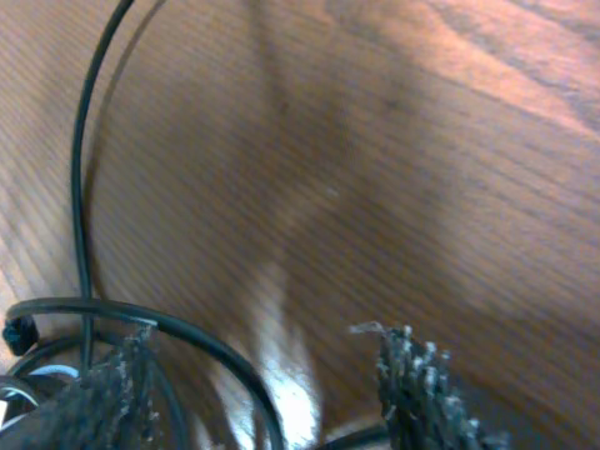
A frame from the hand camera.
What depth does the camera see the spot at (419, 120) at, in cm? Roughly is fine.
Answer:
14 cm.
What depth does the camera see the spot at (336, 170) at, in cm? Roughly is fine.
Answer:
14 cm.
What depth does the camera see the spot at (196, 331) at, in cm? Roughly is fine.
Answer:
14 cm.
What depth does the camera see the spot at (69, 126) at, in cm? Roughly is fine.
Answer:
18 cm.
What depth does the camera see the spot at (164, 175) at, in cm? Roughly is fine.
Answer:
16 cm.
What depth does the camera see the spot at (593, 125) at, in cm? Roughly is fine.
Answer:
12 cm.
